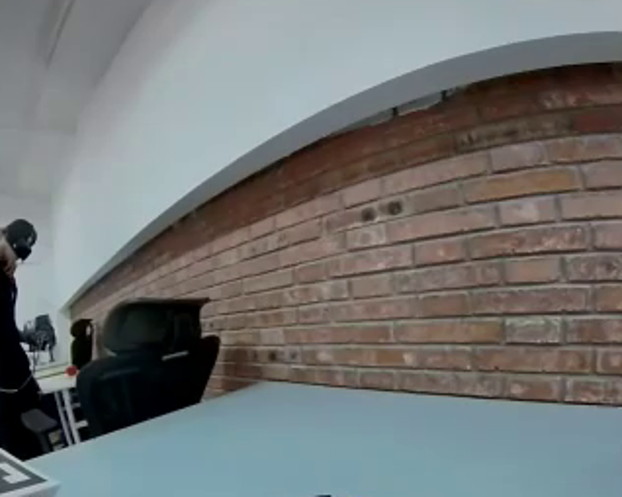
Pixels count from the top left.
**Question:** depth from camera for the rough red brick wall at column 585, row 241
**Answer:** It's about 16.6 inches away.

**Question:** Say how far the black office chair at column 145, row 362 is from the rough red brick wall at column 585, row 241.
**Answer:** About 39.7 inches.

**Question:** What distance is the spot at pixel column 607, row 323 from the camera at?
**Answer:** 14.5 inches, roughly.

**Question:** How far is the black office chair at column 145, row 362 from where the picture was taken?
**Answer:** 26.7 inches, roughly.

**Question:** how far between the spot at pixel column 288, row 413 and the spot at pixel column 85, row 331
**Answer:** Approximately 93.3 inches.

**Question:** Give an estimate of the distance between the spot at pixel column 331, row 137 and the spot at pixel column 368, row 220.
**Answer:** ~10.0 inches

**Question:** Estimate depth: the spot at pixel column 368, row 220.
**Answer:** That's 28.0 inches.

**Question:** I'm trying to figure out if the spot at pixel column 288, row 413 or the spot at pixel column 85, row 331 is closer to the camera. Which?
**Answer:** I'd say the spot at pixel column 288, row 413.

